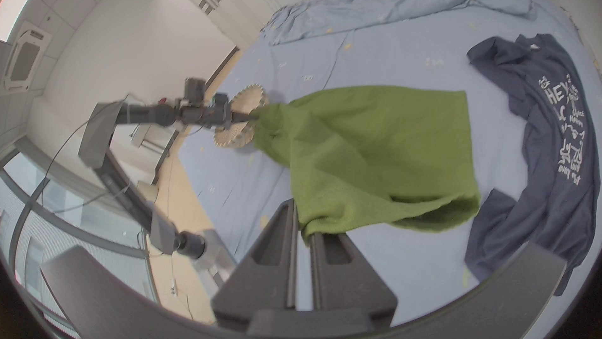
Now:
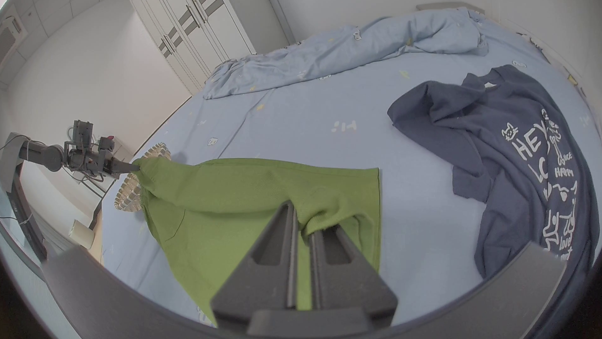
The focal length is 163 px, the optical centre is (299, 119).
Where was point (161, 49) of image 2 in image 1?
[202, 7]
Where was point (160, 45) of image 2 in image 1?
[199, 3]
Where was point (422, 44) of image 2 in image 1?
[484, 0]
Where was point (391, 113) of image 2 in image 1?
[470, 55]
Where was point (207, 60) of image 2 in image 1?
[255, 9]
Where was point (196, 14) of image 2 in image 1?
out of view
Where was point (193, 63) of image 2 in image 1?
[239, 15]
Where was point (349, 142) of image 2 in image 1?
[440, 73]
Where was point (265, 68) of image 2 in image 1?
[338, 11]
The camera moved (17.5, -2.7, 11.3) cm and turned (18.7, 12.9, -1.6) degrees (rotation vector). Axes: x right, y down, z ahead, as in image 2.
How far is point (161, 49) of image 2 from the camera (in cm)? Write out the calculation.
Match in image 1: (202, 7)
Lens distortion: too large to triangulate
Depth ≈ 165.2 cm
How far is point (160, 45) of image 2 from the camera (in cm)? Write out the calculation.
Match in image 1: (199, 3)
Lens distortion: too large to triangulate
Depth ≈ 160.7 cm
